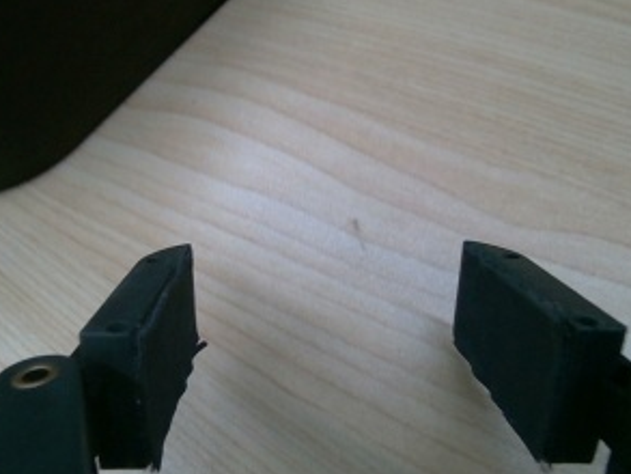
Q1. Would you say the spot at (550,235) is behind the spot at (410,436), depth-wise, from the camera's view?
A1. yes

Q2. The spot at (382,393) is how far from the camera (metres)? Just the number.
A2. 0.108

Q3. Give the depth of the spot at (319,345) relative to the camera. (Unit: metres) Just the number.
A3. 0.115

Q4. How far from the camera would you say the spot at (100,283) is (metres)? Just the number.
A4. 0.129

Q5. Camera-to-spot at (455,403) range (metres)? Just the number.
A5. 0.106

